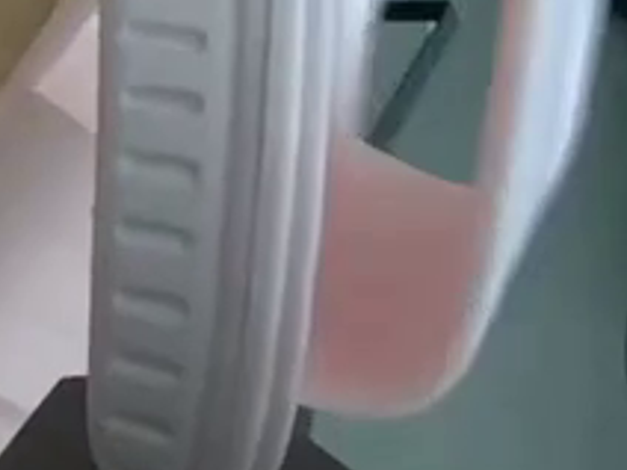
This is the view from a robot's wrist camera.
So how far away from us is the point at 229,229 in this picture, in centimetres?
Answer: About 7.6 cm
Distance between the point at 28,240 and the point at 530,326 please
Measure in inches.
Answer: About 86.1 in
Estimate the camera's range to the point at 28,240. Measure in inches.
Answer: About 9.3 in
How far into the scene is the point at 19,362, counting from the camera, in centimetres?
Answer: About 24.9 cm
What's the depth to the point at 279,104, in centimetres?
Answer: About 7.4 cm
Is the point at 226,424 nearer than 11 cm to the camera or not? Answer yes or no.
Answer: Yes
